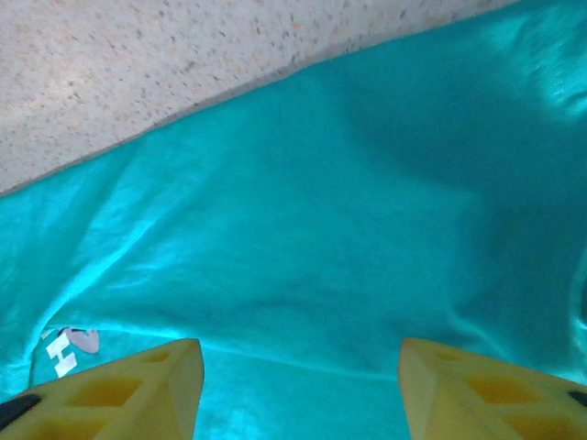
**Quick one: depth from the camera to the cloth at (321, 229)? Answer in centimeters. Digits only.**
16.8

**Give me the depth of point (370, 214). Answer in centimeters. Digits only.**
15.7

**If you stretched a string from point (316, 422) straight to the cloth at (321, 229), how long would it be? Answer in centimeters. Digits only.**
9.6

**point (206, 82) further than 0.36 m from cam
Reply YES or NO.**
NO

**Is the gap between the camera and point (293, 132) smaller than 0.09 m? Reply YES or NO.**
NO

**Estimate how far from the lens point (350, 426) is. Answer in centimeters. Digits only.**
16.8

